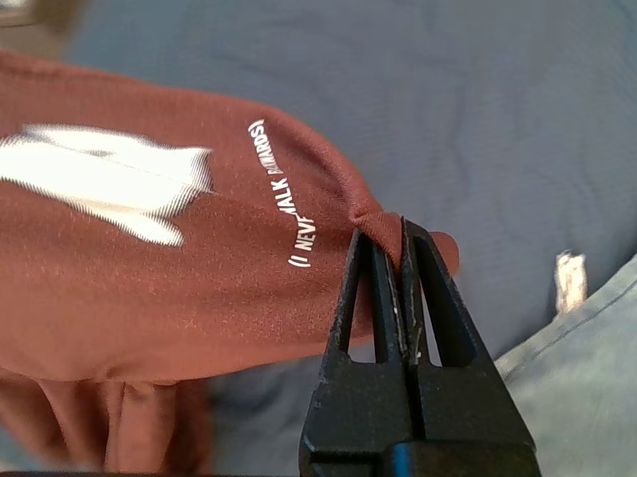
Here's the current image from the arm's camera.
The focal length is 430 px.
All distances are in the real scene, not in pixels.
| point x=613, y=114 distance from point x=312, y=279 | 36 centimeters |
| point x=453, y=158 compared to point x=312, y=279, nearer | point x=312, y=279 |
| depth to point x=551, y=259 | 34 centimeters |
| point x=551, y=259–point x=425, y=203 distance | 12 centimeters |
| camera depth of point x=458, y=211 | 37 centimeters |
